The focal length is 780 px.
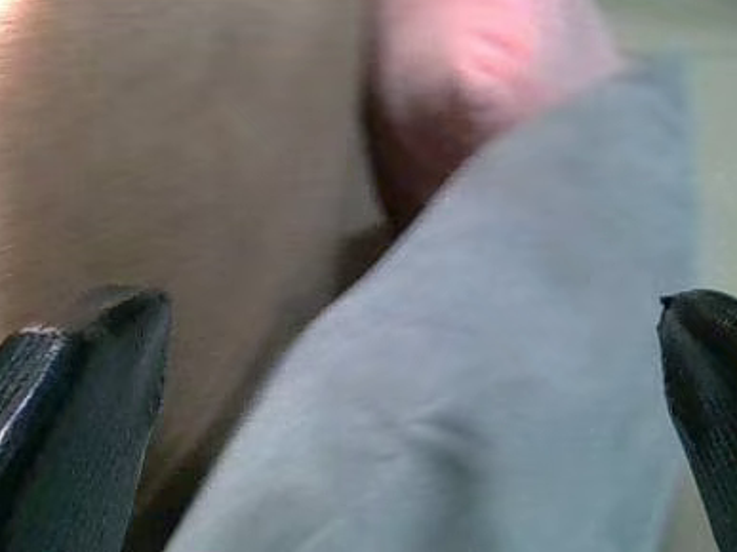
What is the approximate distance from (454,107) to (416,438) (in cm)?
17.3

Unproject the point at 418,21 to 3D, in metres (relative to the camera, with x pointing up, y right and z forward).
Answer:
(0.117, 0.022, 0.353)

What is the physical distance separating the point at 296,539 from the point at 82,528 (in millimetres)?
106

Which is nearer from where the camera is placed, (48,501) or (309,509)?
(48,501)

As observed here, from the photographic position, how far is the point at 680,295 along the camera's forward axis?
0.105 m

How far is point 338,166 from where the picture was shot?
0.912ft

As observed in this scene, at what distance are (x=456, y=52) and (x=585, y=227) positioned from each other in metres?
0.121

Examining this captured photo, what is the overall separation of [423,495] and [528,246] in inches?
3.47

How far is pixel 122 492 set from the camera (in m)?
0.089

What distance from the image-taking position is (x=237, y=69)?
0.841 feet

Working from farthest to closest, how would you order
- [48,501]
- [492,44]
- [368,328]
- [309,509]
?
1. [492,44]
2. [368,328]
3. [309,509]
4. [48,501]

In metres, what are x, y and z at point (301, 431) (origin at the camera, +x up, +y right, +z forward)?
(-0.040, -0.017, 0.203)

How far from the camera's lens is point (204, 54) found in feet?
0.823

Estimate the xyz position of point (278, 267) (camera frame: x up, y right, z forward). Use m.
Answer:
(0.003, -0.028, 0.243)

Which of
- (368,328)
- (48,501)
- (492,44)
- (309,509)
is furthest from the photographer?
(492,44)

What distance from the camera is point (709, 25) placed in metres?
0.906

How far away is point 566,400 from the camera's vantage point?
206 millimetres

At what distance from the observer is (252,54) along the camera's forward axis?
0.864 feet

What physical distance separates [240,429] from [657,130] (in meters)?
0.168

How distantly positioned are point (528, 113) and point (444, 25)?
0.057m

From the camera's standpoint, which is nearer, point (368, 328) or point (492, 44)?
point (368, 328)

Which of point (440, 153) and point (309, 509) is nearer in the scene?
point (309, 509)

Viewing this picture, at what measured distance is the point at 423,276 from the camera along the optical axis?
0.782ft
